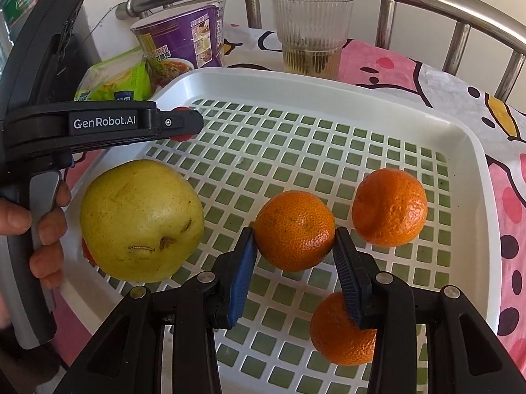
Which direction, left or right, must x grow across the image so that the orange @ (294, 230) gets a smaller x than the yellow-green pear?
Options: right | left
left
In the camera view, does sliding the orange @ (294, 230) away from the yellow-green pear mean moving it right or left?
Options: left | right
right
